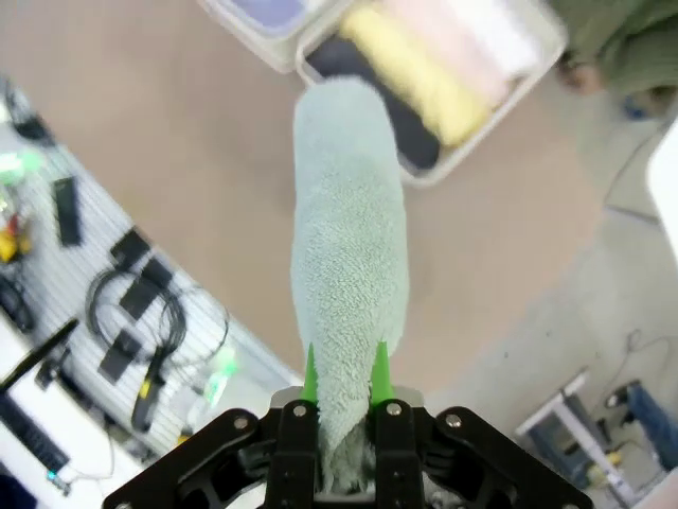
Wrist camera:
Can you tell how much farther the camera is from the point at (625, 154) than from the point at (516, 298)? Answer in a sentence.
Answer:
How much farther the point at (625, 154) is than the point at (516, 298) from the camera: 820 mm.
What's the depth to the point at (220, 338)? Answer in a sentence.
Answer:
Along the camera's viewing axis, the point at (220, 338) is 766 mm out.
What's the z-distance of the point at (582, 347) from the camera? Answer in a sentence.
Answer:
The distance between the lens and the point at (582, 347) is 1689 mm.
What's the distance between the point at (220, 338) and the point at (582, 347)? Answer in a sentence.
Answer:
A straight line from the point at (220, 338) to the point at (582, 347) would be 1781 mm long.
